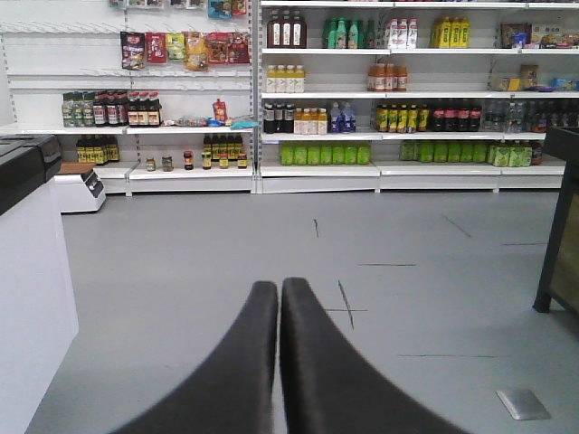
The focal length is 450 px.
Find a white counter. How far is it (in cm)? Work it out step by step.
Location: (32, 298)
Edge pixels: (39, 187), (39, 404)
Size in pixels = 404 − 187 = 217 px
True size ≈ 43.9 cm
Depth = focal length × true size ÷ size in pixels = 450 × 43.9 ÷ 217 = 91.0 cm
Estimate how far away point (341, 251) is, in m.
2.325
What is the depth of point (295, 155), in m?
3.367
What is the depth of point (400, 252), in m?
2.333
